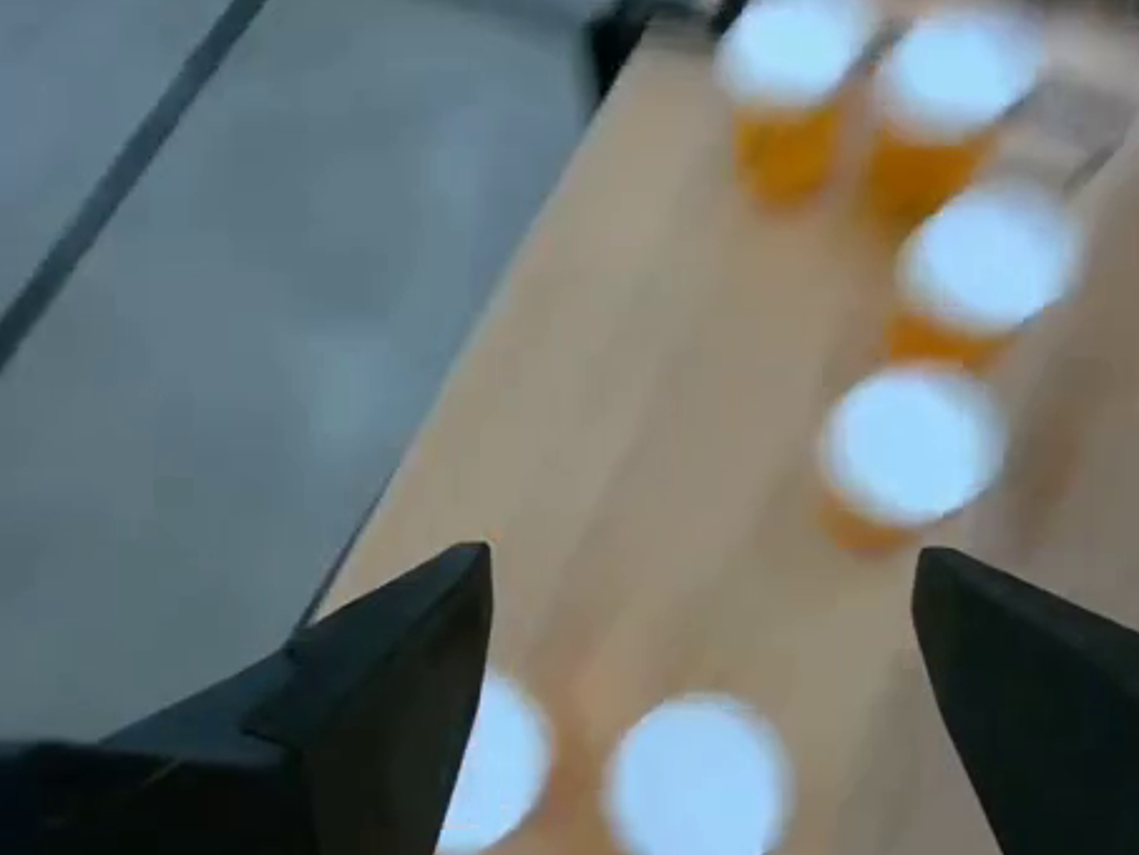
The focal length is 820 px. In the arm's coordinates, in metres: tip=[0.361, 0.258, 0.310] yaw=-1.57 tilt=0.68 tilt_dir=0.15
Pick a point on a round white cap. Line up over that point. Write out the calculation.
Round white cap: pixel (700, 775)
Where the gripper would land: (743, 661)
Offset right in the image ~ -0.012 m
Offset up in the image ~ -0.033 m
Image right, in the arm's axes = (cos(yaw), sin(yaw)) = (cos(-1.57), sin(-1.57)) = (0.001, -1.000)
Image up, in the arm's axes = (-sin(yaw), cos(yaw)) = (1.000, 0.001)
Move = offset right * image right + offset up * image up = -0.012 * (0.001, -1.000) + (-0.033) * (1.000, 0.001) = (-0.033, 0.012) m
New position = tip + move = (0.361, 0.258) + (-0.033, 0.012) = (0.328, 0.270) m
Length of the move = sqrt((-0.033)**2 + 0.012**2) = 0.035 m
Lined up before moving (within 0.02 m)? 0.035 >= 0.02, so no
